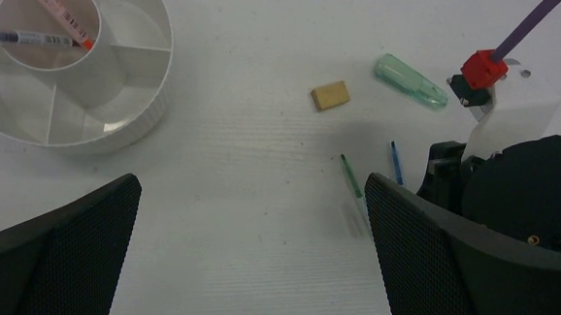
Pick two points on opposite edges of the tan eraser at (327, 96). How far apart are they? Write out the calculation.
True size ≈ 3.6 cm
Edges: (314, 101), (347, 90)
Apparent size = √((347 − 314)² + (101 − 90)²) = 35 px
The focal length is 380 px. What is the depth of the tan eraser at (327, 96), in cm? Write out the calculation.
Depth = focal length × true size / apparent size = 380 × 3.6 / 35 = 39.1 cm
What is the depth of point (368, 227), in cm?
37.0
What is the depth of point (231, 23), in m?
0.378
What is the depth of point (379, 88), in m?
0.396
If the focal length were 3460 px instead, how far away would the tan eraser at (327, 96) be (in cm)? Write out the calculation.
Depth = focal length × true size / apparent size = 3460 × 3.6 / 35 = 355.9 cm
